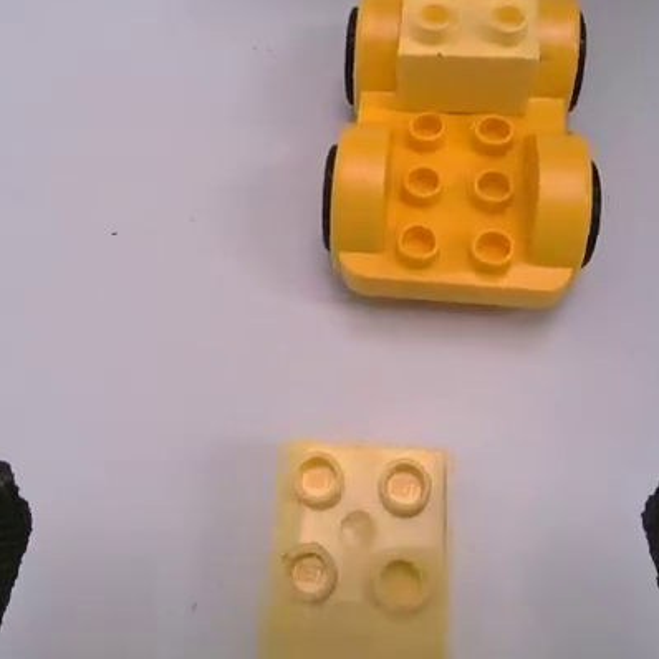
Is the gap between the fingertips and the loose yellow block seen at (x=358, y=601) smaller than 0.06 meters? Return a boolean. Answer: True
